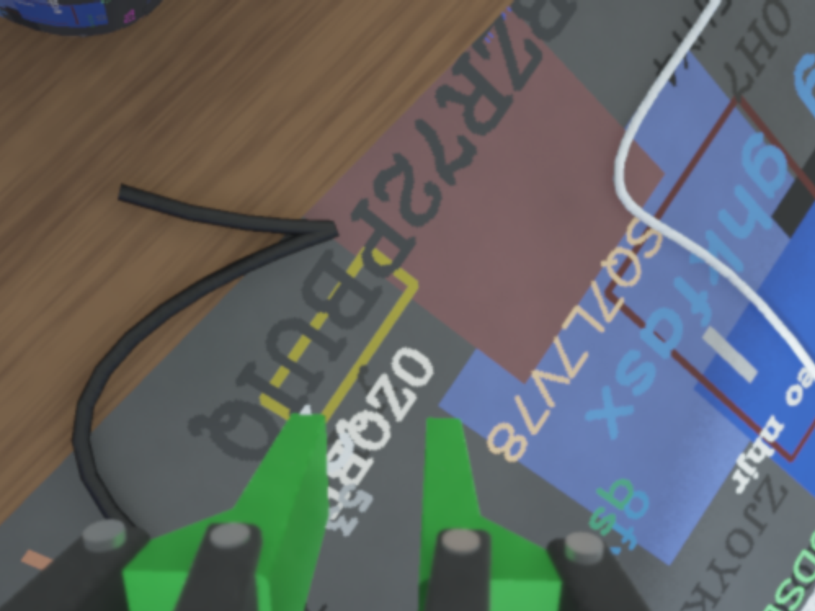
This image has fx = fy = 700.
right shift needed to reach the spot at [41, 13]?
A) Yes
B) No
B)
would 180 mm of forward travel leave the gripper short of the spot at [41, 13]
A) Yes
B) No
B)
